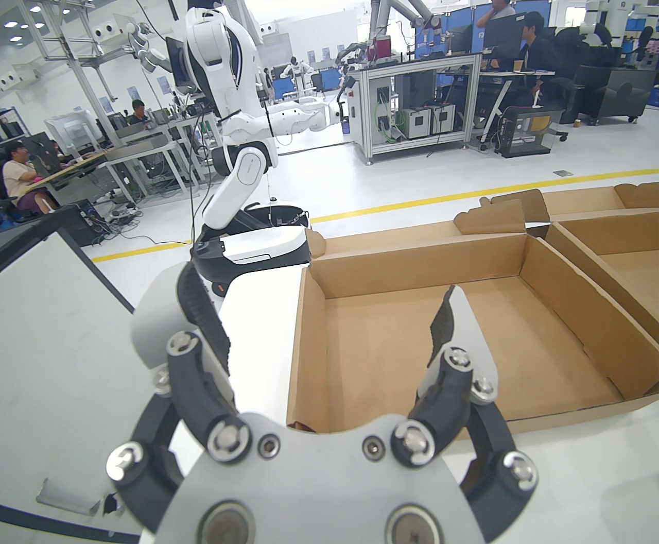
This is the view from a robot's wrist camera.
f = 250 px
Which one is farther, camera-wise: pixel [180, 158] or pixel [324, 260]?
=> pixel [180, 158]
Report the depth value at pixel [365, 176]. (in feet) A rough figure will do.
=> 9
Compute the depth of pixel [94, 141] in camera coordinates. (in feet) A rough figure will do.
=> 10
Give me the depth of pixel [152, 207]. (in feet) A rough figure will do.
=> 10
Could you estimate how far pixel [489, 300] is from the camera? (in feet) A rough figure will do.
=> 1
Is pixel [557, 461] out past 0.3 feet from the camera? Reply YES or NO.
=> YES
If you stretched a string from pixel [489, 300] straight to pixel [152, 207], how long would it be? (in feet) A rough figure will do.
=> 13
